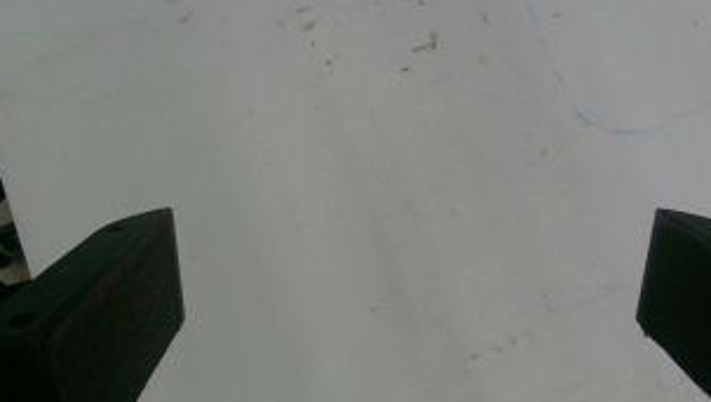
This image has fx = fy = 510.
Input: Camera distance of the point at 132,271?
Output: Estimated at 0.078 meters.
Input: Distance of the point at 153,15 from the lens?
Output: Estimated at 0.281 meters.
Input: How far off is the point at 601,8 from whoever took this picture?
Output: About 0.276 meters from the camera.
Input: Find the real distance, not the image one, between the point at 585,177 and the point at 639,45.
Output: 0.079 meters or so.
Input: distance from camera to the point at 266,306?
Output: The point at 266,306 sits about 0.267 meters away.
Input: The point at 585,177 — depth?
Output: Approximately 0.269 meters.
Input: the depth at the point at 639,45?
Output: That's 0.274 meters.
Input: the depth at the point at 38,17?
Output: Somewhere near 0.283 meters.
